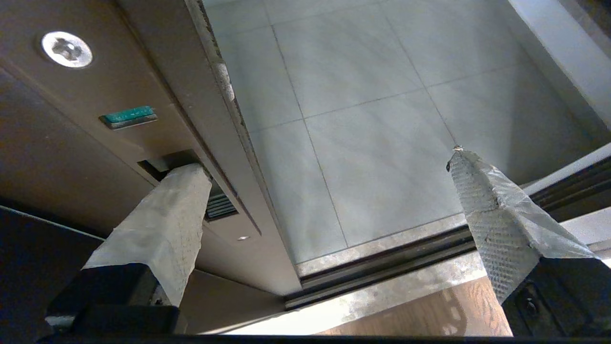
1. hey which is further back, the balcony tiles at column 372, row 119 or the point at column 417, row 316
The balcony tiles at column 372, row 119 is more distant.
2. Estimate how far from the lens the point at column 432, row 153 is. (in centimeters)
It's roughly 128.7 centimeters from the lens.
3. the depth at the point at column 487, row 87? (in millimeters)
Somewhere near 1360 millimeters.
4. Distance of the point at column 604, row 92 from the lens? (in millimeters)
1229 millimeters or so.
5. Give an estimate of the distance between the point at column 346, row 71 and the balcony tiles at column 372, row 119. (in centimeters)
They're about 25.9 centimeters apart.
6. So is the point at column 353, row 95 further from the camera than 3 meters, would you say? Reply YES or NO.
NO.
